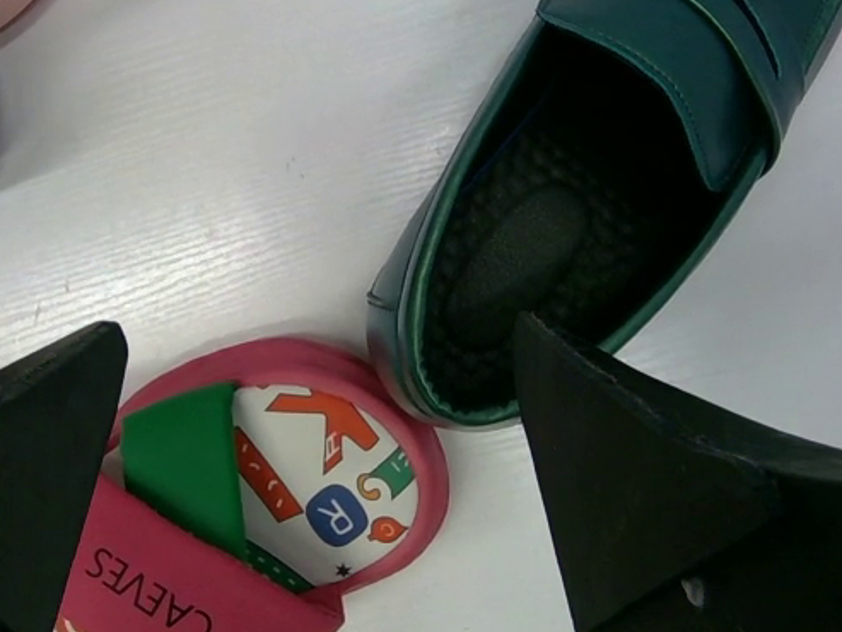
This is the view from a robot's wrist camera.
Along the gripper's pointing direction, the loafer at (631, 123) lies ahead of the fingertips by 10.6cm.
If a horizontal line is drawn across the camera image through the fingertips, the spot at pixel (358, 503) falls below it.
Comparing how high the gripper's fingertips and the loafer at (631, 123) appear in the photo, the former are lower.
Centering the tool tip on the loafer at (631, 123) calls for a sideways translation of 10.9cm right.
